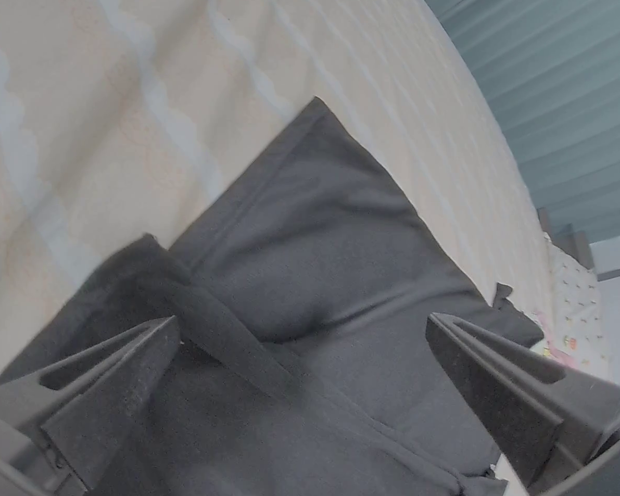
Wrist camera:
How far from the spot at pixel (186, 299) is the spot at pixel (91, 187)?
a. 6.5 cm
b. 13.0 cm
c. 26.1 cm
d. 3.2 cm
a. 6.5 cm
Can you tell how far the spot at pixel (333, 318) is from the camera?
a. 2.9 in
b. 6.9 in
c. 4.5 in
b. 6.9 in
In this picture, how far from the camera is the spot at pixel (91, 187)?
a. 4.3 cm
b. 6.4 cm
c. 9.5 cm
c. 9.5 cm
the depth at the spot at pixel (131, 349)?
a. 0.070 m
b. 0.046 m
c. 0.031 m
a. 0.070 m
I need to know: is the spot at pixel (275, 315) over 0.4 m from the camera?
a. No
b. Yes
a. No
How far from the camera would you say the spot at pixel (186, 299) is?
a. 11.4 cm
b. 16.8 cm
a. 11.4 cm
